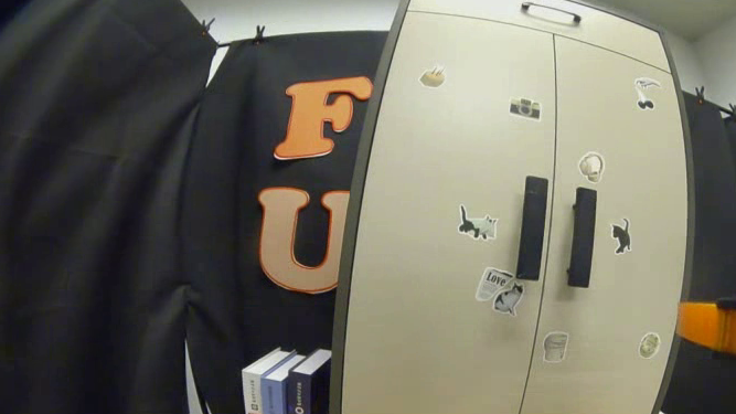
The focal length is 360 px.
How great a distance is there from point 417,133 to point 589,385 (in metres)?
0.505

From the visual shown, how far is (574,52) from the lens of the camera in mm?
496

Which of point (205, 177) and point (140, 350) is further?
point (205, 177)

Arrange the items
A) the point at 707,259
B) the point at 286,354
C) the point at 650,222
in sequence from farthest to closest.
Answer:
1. the point at 707,259
2. the point at 286,354
3. the point at 650,222

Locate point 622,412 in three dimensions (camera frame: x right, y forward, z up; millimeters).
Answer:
(404, 365, -366)

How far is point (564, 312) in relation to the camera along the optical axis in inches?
16.48

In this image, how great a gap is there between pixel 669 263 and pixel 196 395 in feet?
4.601

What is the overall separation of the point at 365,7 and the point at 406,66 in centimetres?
93.5

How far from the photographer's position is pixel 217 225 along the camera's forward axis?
1.040 meters

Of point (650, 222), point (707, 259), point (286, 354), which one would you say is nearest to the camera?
point (650, 222)

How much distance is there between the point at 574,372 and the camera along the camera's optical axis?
0.399 meters

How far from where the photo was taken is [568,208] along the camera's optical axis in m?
0.444

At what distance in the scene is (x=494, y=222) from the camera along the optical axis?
0.454 meters

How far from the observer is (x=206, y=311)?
998mm

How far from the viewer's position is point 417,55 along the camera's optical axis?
20.36 inches

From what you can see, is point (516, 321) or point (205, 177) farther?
point (205, 177)

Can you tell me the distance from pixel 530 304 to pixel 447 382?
173mm

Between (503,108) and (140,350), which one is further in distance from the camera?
(140,350)

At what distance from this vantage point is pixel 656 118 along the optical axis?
1.482 ft

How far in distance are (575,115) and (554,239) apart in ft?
0.758

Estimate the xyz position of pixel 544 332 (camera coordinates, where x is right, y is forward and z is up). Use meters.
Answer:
(0.244, 0.418, -0.196)

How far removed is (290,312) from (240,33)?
121.5cm

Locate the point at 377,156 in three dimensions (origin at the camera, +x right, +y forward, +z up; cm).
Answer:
(1.2, 48.8, 8.0)
